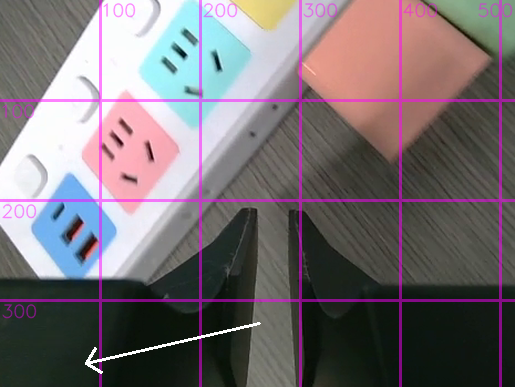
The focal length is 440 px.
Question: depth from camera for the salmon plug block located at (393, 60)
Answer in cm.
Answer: 12.8

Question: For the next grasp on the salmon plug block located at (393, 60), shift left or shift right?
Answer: right

